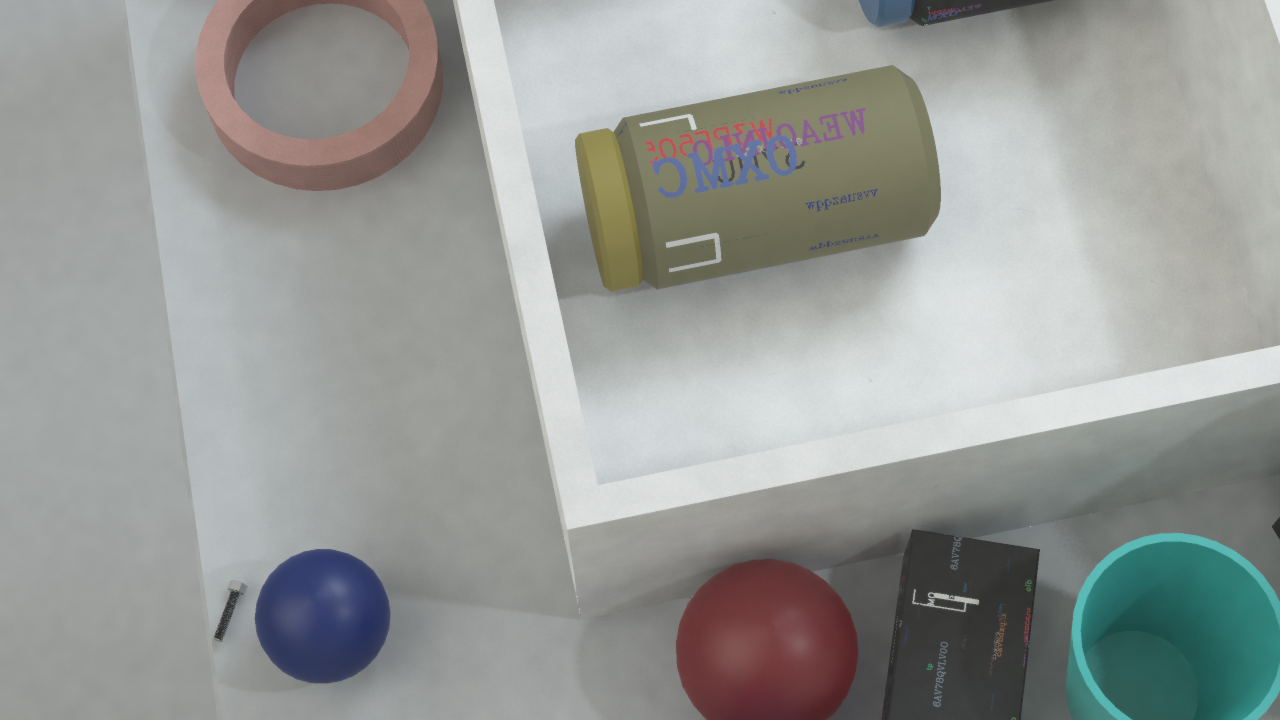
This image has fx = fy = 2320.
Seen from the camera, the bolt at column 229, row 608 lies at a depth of thirty-five inches.
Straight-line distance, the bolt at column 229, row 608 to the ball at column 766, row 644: eight inches.
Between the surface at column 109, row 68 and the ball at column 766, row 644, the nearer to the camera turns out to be the ball at column 766, row 644.
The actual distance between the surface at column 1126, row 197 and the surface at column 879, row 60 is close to five inches.
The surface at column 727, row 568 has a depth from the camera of thirty-three inches.
